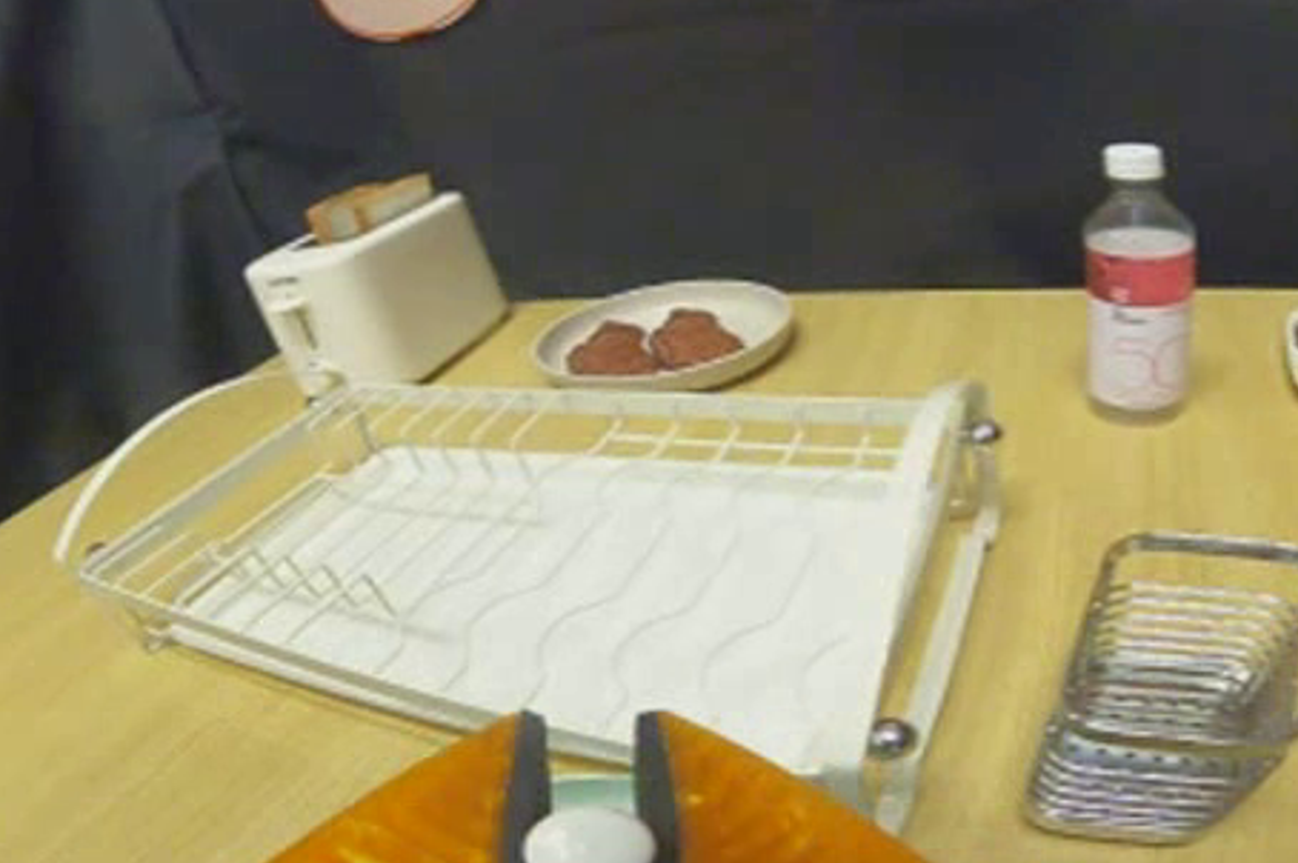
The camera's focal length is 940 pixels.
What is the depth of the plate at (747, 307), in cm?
74.4
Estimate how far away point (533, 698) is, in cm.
38.9
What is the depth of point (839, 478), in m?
0.47
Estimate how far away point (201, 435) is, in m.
0.82
